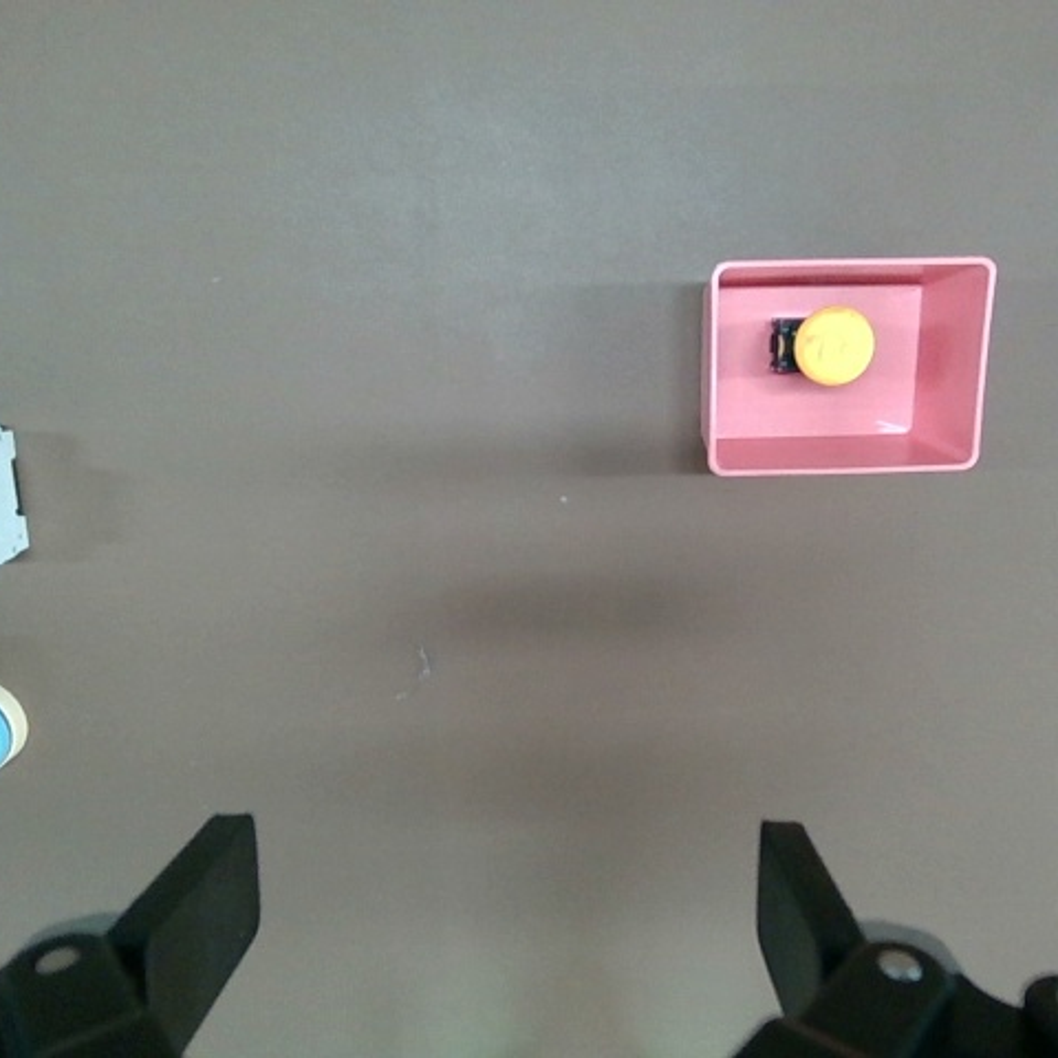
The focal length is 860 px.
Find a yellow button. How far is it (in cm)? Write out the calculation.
Pixel: (834, 340)
Opposite edges: (796, 346), (873, 346)
Apparent span = 873 - 796 = 77 px
Actual span ~ 3.8 cm
Depth = focal length * actual span / apparent span = 860 * 3.8 / 77 = 42.4 cm
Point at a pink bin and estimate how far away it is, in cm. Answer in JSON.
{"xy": [911, 413], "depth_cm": 51.2}
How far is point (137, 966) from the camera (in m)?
0.113
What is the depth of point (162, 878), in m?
0.126
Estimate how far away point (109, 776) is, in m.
0.564
